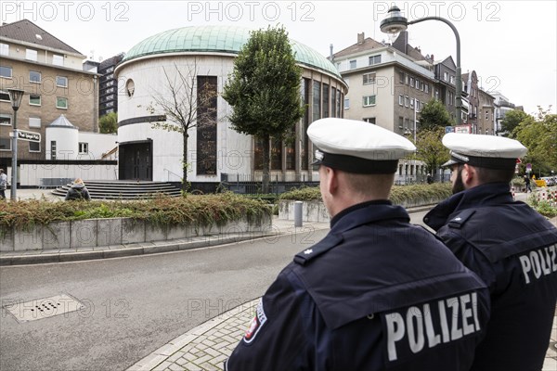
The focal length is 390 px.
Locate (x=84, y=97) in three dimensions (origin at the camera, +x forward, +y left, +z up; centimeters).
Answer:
(4950, 2472, 1115)

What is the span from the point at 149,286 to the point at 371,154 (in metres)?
6.24

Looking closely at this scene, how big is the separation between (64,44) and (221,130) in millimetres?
36272

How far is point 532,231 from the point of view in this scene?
216 cm

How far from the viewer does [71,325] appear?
5.07m

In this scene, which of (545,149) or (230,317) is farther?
(545,149)

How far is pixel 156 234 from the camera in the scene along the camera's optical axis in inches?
412

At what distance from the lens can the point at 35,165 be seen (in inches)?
1410

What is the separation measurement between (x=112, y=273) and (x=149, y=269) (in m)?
0.71

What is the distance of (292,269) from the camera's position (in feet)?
4.44

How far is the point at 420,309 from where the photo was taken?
52.4 inches

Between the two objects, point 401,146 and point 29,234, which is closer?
point 401,146

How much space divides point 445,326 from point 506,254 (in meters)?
0.84

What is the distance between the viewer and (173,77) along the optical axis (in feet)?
91.6

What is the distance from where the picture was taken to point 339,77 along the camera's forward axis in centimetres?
3472

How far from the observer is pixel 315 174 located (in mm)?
31688

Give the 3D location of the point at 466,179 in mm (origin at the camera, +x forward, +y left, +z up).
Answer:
(2484, -1199, 38)

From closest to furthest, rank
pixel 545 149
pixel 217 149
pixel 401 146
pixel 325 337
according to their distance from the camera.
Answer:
pixel 325 337
pixel 401 146
pixel 545 149
pixel 217 149

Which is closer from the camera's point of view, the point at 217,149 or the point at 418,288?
the point at 418,288

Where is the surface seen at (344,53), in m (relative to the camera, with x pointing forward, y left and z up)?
(55.97, -9.54, 19.01)

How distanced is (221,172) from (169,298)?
21795 millimetres

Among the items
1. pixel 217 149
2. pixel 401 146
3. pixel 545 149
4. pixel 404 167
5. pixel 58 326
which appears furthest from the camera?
pixel 404 167

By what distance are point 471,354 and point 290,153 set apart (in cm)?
2929
